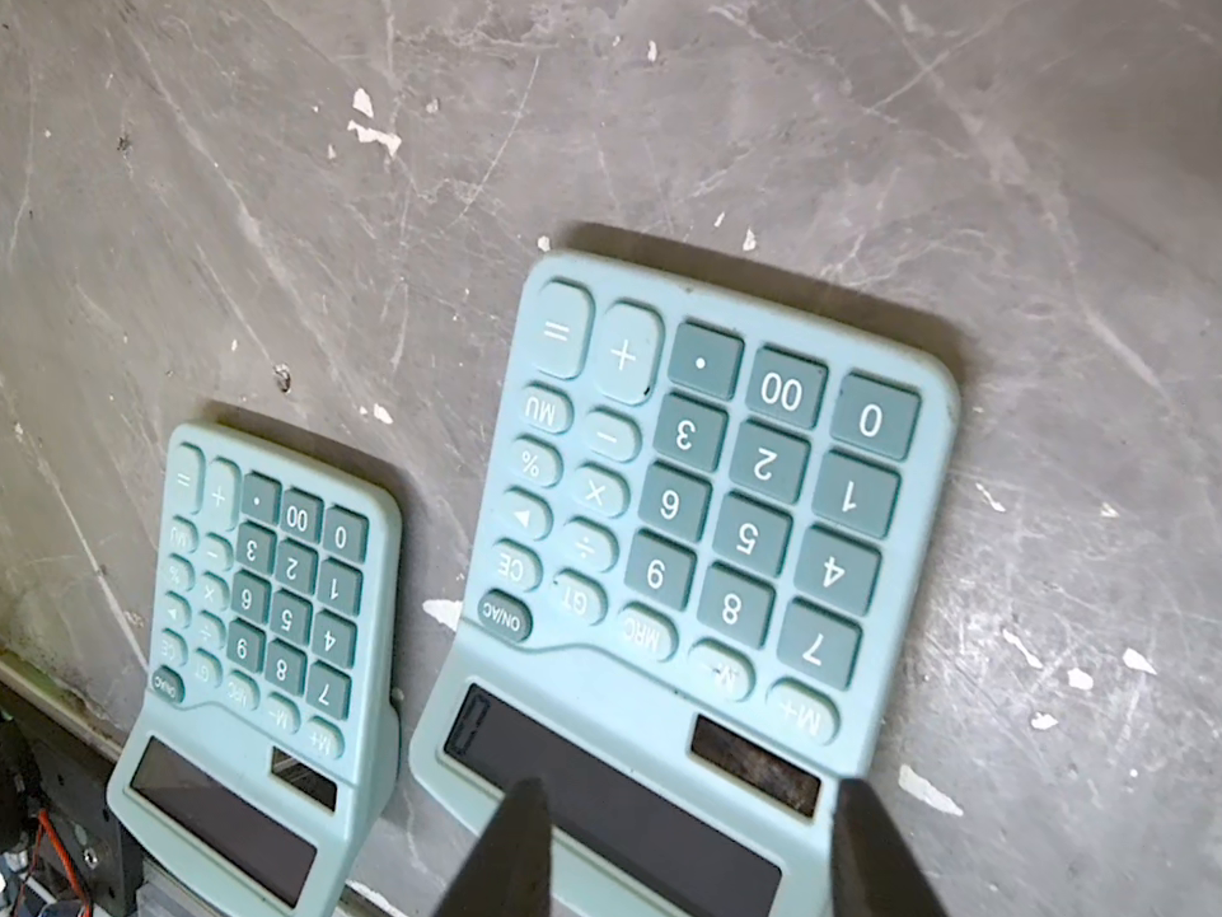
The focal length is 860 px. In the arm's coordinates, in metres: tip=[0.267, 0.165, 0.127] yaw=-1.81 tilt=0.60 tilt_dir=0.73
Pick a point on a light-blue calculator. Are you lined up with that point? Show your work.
Light-blue calculator: at (720, 454)
Spot straight below the gripper: (923, 520)
Error right in the image ≈ -0.049 m
Error up in the image ≈ 0.008 m
Image right, in the arm's axes = (cos(yaw), sin(yaw)) = (cos(-1.81), sin(-1.81)) = (-0.237, -0.972)
Image up, in the arm's axes = (-sin(yaw), cos(yaw)) = (0.972, -0.237)
Move = error right × image right + error up × image up = -0.049 × (-0.237, -0.972) + 0.008 × (0.972, -0.237) = (0.019, 0.046) m
Target = tip + move = (0.267, 0.165) + (0.019, 0.046) = (0.286, 0.211) m
Distance to move = √(0.019² + 0.046²) = 0.050 m
Lined up (within 0.02 m)? 0.050 ≥ 0.02, so no
